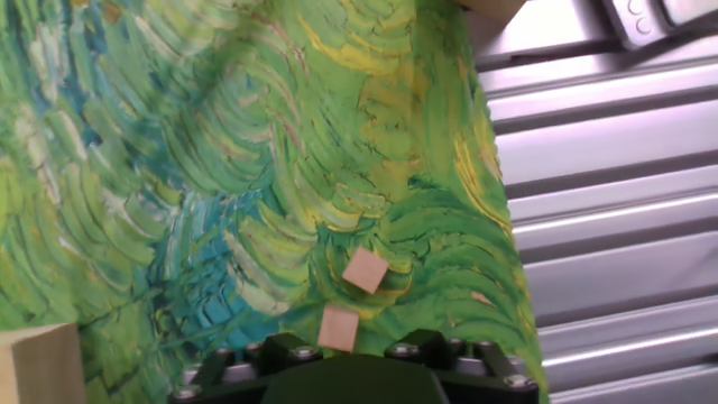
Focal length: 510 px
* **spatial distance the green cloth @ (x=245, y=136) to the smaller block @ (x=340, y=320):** 123 mm
